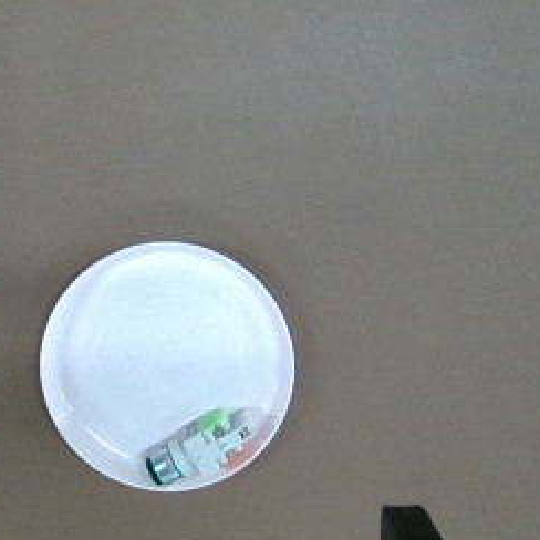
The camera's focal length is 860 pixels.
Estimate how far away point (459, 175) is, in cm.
62.2
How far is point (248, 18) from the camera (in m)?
0.62
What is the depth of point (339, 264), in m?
0.63
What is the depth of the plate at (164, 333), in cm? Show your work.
True span ≈ 18.5 cm
Edge pixels: (40, 366), (293, 366)
Span in pixels = 293 - 40 = 253 px
Depth = focal length · true span / span in pixels = 860 · 18.5 / 253 = 62.9 cm
